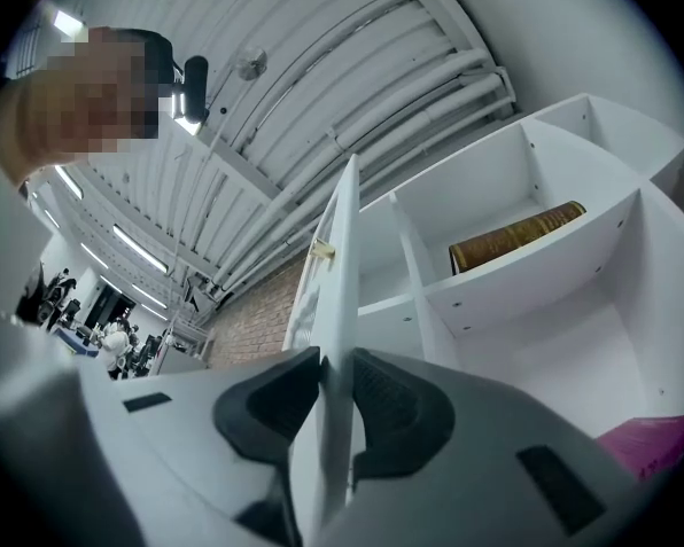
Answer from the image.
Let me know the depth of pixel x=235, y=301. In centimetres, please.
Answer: About 228.6 cm.
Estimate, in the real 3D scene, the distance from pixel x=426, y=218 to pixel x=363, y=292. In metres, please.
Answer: About 0.337 m.
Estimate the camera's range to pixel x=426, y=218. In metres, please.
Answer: About 0.474 m.
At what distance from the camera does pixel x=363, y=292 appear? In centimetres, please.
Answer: About 64.4 cm.
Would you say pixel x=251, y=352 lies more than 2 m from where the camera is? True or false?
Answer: False.
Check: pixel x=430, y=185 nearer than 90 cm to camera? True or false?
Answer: True.
